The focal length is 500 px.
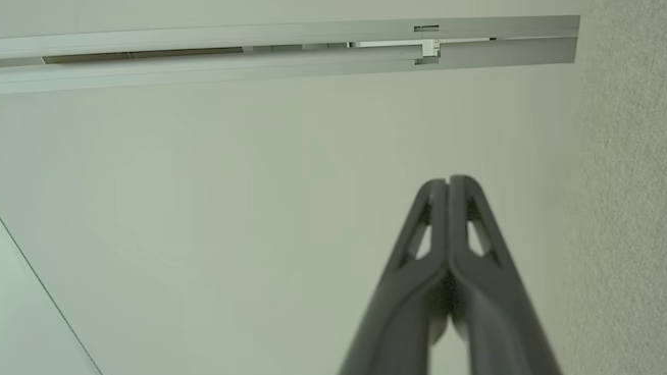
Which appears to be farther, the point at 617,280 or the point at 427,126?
the point at 427,126

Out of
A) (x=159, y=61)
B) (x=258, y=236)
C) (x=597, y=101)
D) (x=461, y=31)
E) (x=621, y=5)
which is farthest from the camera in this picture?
(x=258, y=236)

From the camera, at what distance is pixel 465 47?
2.328 ft

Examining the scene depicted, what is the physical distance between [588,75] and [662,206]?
0.147 meters

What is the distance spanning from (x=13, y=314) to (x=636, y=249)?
116.4cm

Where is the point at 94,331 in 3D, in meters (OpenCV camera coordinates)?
(-0.488, 0.298, 1.171)

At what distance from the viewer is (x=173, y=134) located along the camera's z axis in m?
0.847

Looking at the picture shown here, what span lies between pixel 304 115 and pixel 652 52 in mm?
606

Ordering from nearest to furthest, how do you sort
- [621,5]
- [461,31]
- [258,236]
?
[621,5] → [461,31] → [258,236]

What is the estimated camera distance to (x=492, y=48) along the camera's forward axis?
70.3cm

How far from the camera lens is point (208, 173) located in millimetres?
887

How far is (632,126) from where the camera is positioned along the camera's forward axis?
273 millimetres

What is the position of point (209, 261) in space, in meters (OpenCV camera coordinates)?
(-0.224, 0.136, 1.007)

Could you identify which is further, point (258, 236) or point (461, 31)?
point (258, 236)

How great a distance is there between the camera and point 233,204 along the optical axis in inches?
36.26

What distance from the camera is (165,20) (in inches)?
29.45

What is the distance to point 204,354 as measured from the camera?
1181mm

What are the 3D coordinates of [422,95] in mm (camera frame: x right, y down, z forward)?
(137, -143, 763)

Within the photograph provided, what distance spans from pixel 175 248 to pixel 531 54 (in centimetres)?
71.4

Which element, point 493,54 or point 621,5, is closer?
point 621,5

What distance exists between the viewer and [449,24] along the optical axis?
686 mm

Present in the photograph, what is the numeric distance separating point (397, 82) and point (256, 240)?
0.406 metres

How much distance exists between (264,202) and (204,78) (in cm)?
24.2
